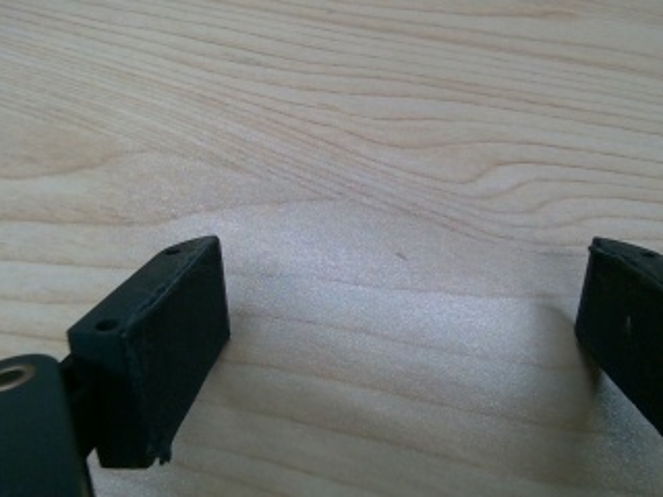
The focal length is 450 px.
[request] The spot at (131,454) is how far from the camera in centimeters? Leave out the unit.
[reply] 6.5
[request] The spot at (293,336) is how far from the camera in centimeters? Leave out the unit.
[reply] 9.9
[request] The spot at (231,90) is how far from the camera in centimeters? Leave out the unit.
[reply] 13.5
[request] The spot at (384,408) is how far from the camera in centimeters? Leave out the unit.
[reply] 9.1
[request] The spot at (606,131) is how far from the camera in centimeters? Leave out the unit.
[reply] 12.0
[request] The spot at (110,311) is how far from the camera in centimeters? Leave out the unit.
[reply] 6.5
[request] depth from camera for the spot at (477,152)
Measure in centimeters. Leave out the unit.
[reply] 11.9
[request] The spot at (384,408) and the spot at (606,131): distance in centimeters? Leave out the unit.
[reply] 9.8
